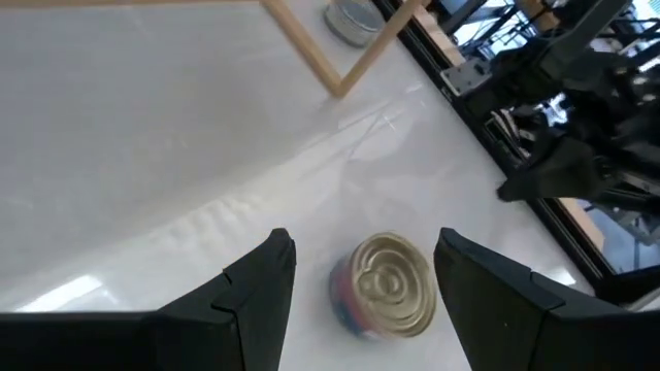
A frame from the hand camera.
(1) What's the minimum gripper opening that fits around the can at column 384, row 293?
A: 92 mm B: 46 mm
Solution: A
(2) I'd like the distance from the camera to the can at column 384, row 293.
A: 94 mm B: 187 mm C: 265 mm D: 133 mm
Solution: C
